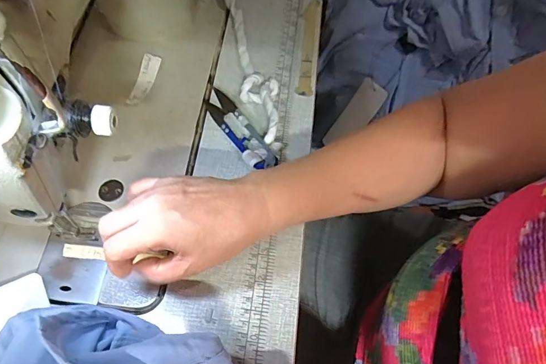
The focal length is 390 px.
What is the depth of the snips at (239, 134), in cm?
39.2
